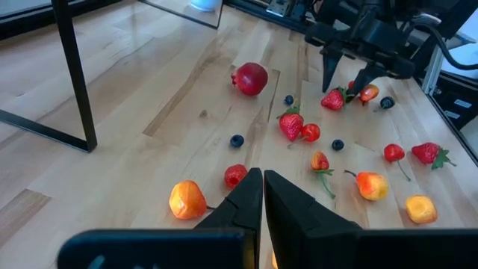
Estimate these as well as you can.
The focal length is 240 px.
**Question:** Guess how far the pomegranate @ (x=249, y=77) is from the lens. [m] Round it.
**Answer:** 0.36 metres

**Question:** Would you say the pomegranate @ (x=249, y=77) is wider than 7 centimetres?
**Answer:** no

